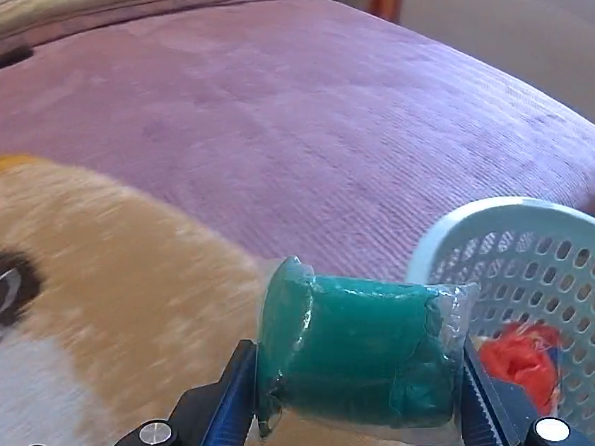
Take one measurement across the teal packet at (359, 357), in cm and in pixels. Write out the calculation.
True span ≈ 4.9 cm
Opposite edges: (258, 344), (461, 372)
Span in pixels = √((461 − 258)² + (372 − 344)²) = 205 px
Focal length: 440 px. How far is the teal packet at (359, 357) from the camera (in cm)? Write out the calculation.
Distance from the camera = focal length × true span ÷ span in pixels = 440 × 4.9 ÷ 205 = 10.5 cm
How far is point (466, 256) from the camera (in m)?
0.334
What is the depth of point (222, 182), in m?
0.579
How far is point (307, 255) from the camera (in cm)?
49.9
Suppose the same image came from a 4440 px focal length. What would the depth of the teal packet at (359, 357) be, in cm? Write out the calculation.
Distance from the camera = focal length × true span ÷ span in pixels = 4440 × 4.9 ÷ 205 = 106.1 cm
